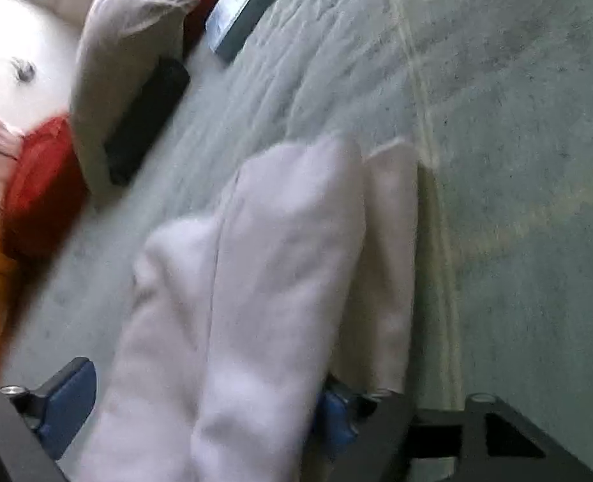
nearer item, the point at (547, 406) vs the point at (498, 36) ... The point at (547, 406).
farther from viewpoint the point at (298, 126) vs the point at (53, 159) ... The point at (53, 159).
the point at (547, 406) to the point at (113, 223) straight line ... 64.6 centimeters.
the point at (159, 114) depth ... 67.8 centimeters.
